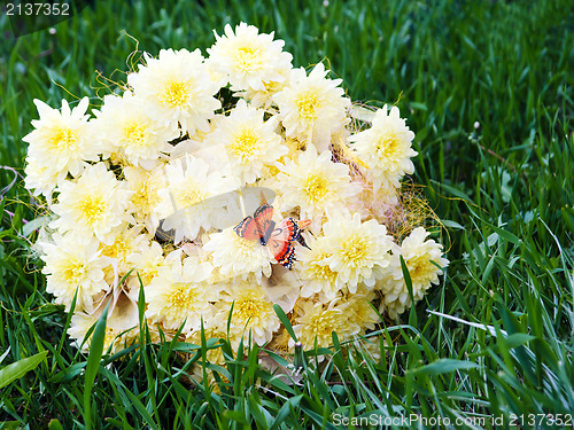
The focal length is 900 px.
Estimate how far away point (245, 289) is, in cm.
65.5
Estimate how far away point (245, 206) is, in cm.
65.2
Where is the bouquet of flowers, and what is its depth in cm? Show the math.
Position in the image: (227, 202)
Edges: (28, 185), (424, 219)
Size in the image = sqrt((424 - 28)^2 + (219 - 185)^2) = 397 px
Actual size: about 29.0 cm
Depth = focal length * actual size / size in the image = 900 * 29.0 / 397 = 65.7 cm
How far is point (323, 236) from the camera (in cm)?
64.6
